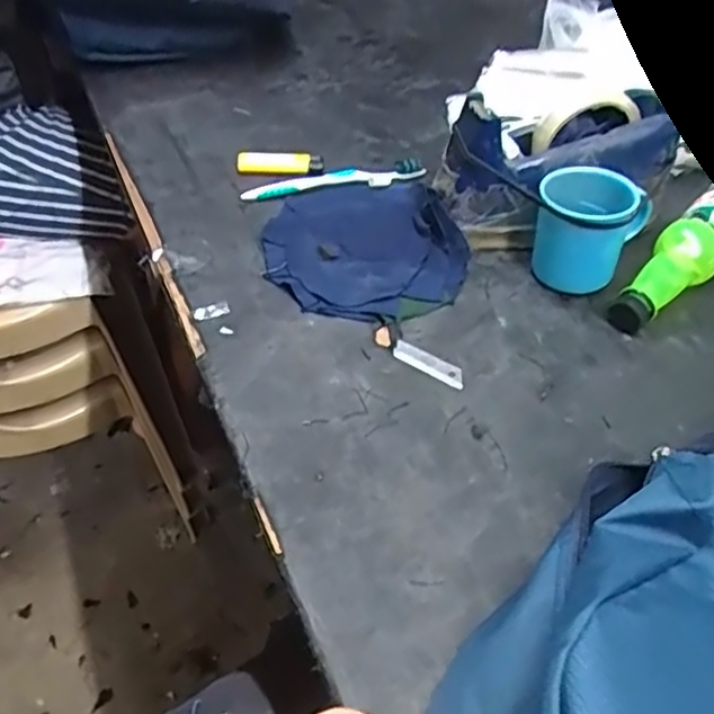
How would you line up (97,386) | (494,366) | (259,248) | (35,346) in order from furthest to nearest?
(97,386), (35,346), (259,248), (494,366)

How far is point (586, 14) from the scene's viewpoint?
0.721 metres

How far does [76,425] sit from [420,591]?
0.692 m

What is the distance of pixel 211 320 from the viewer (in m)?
0.546

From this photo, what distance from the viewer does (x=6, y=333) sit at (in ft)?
2.685

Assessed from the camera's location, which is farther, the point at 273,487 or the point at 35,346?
the point at 35,346

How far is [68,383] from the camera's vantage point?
0.916 metres

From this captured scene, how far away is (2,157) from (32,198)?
0.171 feet

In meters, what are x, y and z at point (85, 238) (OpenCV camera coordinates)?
(-0.328, -0.143, 0.862)

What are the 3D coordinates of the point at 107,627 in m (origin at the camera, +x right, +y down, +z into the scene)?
(-0.415, 0.451, 1.192)

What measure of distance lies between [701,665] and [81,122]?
81.5 cm

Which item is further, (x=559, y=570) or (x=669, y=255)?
(x=669, y=255)

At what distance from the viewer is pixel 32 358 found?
0.865m

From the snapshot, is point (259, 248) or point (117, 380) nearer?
point (259, 248)

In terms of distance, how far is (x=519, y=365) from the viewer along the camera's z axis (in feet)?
1.790

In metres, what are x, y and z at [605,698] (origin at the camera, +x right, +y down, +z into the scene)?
(0.100, 0.138, 0.289)

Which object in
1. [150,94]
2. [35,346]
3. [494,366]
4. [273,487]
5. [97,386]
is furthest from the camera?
[97,386]

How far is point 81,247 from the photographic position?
0.859 m

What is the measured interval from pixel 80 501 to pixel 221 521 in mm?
276

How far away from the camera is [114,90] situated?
759mm

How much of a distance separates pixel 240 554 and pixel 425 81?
84.9 centimetres

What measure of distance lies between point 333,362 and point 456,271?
0.471 ft

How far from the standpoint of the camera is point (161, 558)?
4.192 feet
